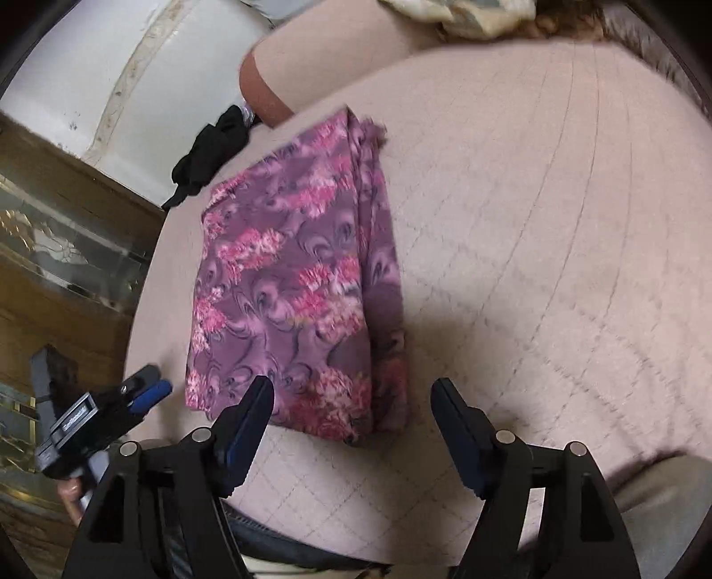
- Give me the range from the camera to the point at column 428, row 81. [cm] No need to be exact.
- 26 centimetres
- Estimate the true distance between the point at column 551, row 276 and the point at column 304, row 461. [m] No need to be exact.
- 0.19 metres
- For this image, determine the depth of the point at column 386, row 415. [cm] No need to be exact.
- 14 centimetres
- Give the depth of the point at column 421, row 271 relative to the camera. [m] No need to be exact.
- 0.17 metres
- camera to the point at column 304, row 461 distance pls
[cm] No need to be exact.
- 17 centimetres
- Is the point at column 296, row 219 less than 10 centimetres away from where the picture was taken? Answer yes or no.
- no
